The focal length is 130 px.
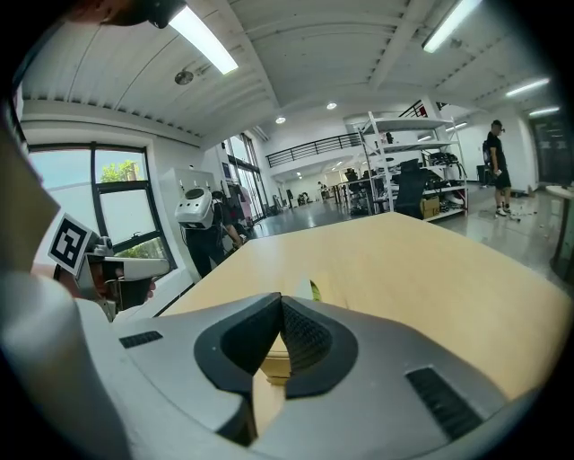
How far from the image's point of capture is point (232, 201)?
3.062 metres

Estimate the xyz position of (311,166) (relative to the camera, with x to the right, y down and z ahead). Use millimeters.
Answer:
(981, -2213, 4409)

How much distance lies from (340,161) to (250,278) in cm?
506.5

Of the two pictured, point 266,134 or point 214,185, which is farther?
point 266,134

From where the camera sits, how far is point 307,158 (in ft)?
13.957

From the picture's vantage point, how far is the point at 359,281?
0.995 feet

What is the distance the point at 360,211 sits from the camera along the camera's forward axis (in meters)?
2.501

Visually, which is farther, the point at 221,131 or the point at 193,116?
the point at 221,131

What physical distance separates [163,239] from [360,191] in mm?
5179

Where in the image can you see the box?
(271, 357)

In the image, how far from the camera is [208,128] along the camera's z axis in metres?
2.170

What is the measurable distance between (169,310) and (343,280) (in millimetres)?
548

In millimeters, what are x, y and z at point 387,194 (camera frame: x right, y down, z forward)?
(1621, -560, 1786)

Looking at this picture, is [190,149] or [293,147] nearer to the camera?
[190,149]

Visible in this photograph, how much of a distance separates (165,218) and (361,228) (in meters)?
2.513

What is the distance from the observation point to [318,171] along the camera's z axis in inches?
175.33

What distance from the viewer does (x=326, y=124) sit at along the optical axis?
3.764 meters

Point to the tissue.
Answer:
(305,289)

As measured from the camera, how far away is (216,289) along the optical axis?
422mm
